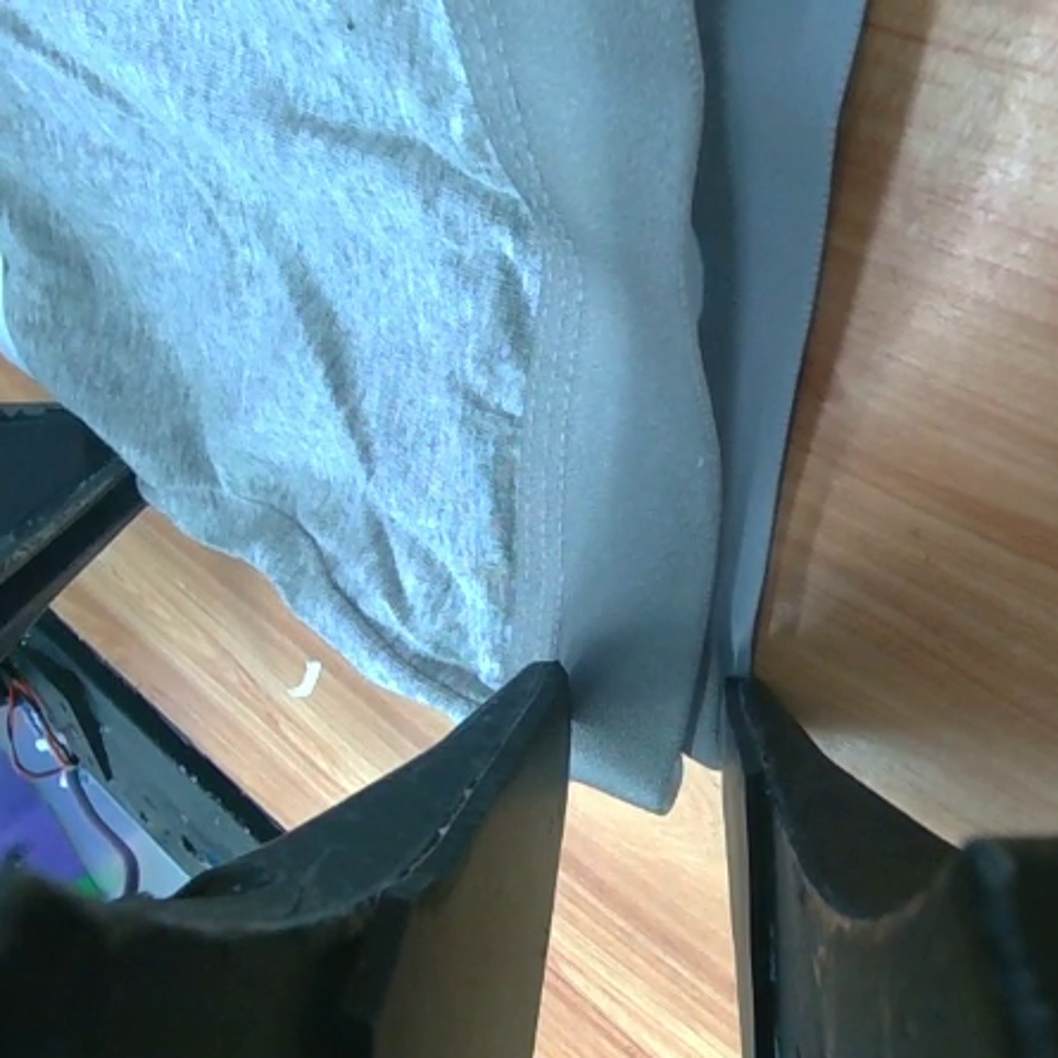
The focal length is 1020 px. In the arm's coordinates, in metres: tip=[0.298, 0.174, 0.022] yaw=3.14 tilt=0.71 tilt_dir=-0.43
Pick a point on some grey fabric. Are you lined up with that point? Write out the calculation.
Grey fabric: at (341, 208)
Where the gripper would land if lowered straight down: (656, 677)
Gap right in the picture ≈ -0.058 m
Gap up in the picture ≈ 0.059 m
Picture right, in the arm's axes = (cos(yaw), sin(yaw)) = (cos(3.14), sin(3.14)) = (-1.000, 0.002)
Picture up, in the arm's axes = (-sin(yaw), cos(yaw)) = (-0.002, -1.000)
Move = gap right × picture right + gap up × picture up = -0.058 × (-1.000, 0.002) + 0.059 × (-0.002, -1.000) = (0.058, -0.059) m
Target = tip + move = (0.298, 0.174) + (0.058, -0.059) = (0.356, 0.115) m
Distance to move = √(0.058² + (-0.059)²) = 0.083 m
Lined up (within 0.02 m)? 0.083 ≥ 0.02, so no
